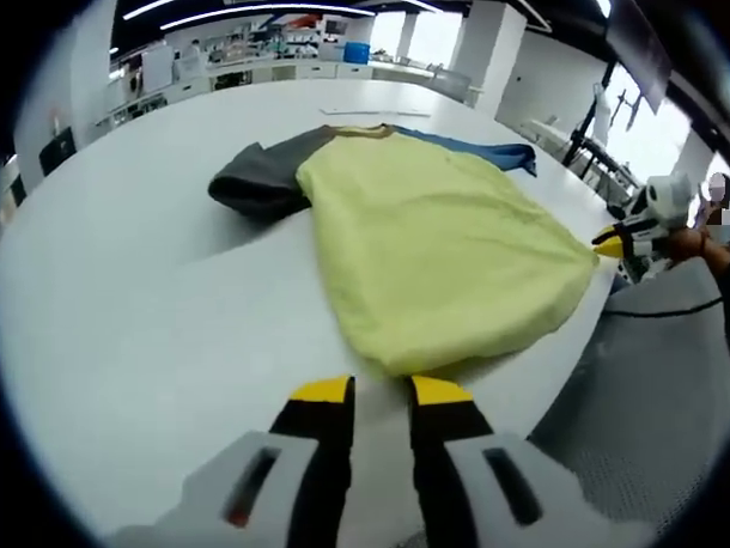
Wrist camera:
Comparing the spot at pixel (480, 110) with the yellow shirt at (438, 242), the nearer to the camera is the yellow shirt at (438, 242).
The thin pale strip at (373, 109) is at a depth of 51.9 cm.
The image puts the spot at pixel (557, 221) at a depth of 29.6 cm.
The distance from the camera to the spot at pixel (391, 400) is 13.5 cm.
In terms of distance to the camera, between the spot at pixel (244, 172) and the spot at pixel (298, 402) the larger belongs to the spot at pixel (244, 172).
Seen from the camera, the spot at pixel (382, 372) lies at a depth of 14.5 cm.
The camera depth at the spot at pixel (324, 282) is 18.3 cm.
